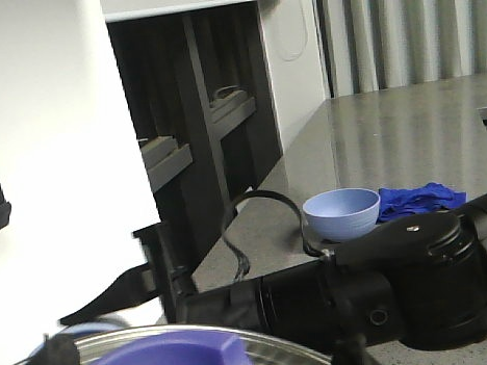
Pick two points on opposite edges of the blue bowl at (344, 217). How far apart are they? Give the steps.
Real size: about 13.0 cm
Edge pixels: (308, 223), (379, 205)
Size in the image = sqrt((379 - 308)^2 + (223 - 205)^2) = 73 px
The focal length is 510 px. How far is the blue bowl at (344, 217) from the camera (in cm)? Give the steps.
Distance from the camera = focal length * real size / size in the image = 510 * 13.0 / 73 = 90.8 cm
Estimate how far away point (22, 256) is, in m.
0.591
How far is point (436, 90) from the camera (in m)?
2.063
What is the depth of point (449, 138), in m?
1.442
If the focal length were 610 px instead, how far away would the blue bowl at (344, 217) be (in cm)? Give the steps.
Distance from the camera = focal length * real size / size in the image = 610 * 13.0 / 73 = 108.6 cm
